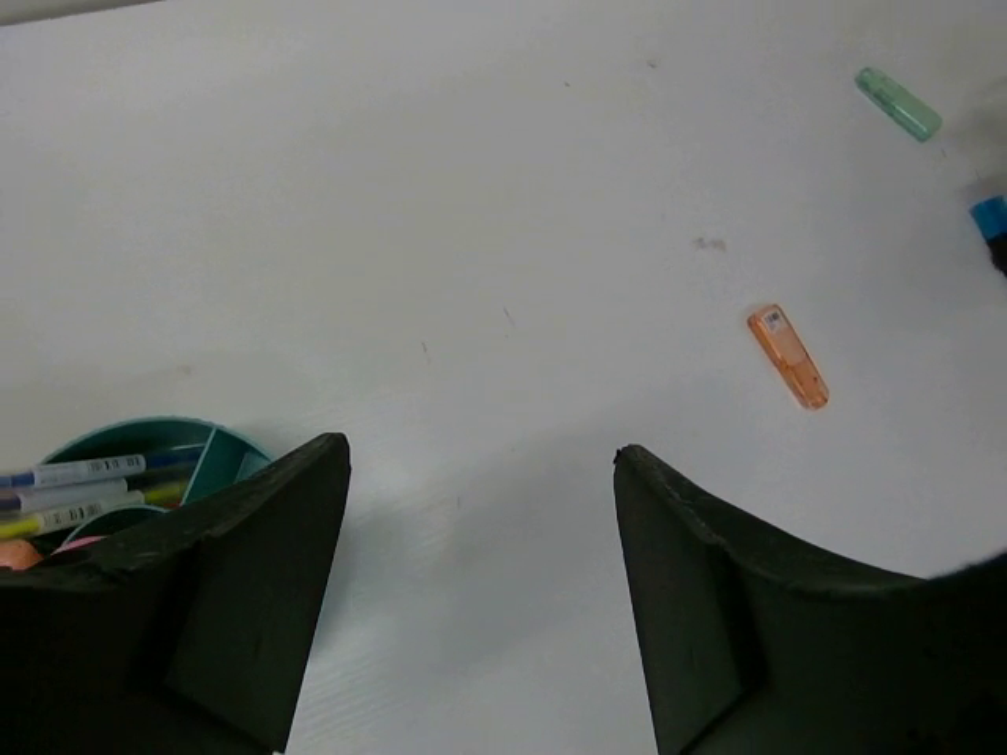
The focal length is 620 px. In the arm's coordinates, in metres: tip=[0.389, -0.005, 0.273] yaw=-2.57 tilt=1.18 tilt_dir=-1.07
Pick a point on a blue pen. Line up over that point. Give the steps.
Blue pen: pixel (47, 475)
Spot straight below the gripper: (426, 523)
Gap right in the image: about -0.170 m
Gap up in the image: about 0.009 m
Image right, in the arm's axes = (cos(yaw), sin(yaw)) = (cos(-2.57), sin(-2.57)) = (-0.841, -0.541)
Image up, in the arm's axes = (-sin(yaw), cos(yaw)) = (0.541, -0.841)
Move = gap right * image right + gap up * image up = -0.170 * (-0.841, -0.541) + 0.009 * (0.541, -0.841) = (0.148, 0.084) m
Goal = tip + move = (0.389, -0.005) + (0.148, 0.084) = (0.537, 0.079) m
Distance to move = sqrt(0.148^2 + 0.084^2) = 0.170 m
Already lined up (within 0.02 m)? 0.170 >= 0.02, so no
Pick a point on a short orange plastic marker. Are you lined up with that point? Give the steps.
Short orange plastic marker: pixel (771, 326)
Spot straight below the gripper: (426, 523)
Gap right in the image: about 0.249 m
Gap up in the image: about 0.148 m
Image right, in the arm's axes = (cos(yaw), sin(yaw)) = (cos(-2.57), sin(-2.57)) = (-0.841, -0.541)
Image up, in the arm's axes = (-sin(yaw), cos(yaw)) = (0.541, -0.841)
Move = gap right * image right + gap up * image up = 0.249 * (-0.841, -0.541) + 0.148 * (0.541, -0.841) = (-0.129, -0.259) m
Goal = tip + move = (0.389, -0.005) + (-0.129, -0.259) = (0.260, -0.264) m
Distance to move = sqrt((-0.129)^2 + (-0.259)^2) = 0.289 m
Lined up (within 0.02 m)? 0.289 >= 0.02, so no
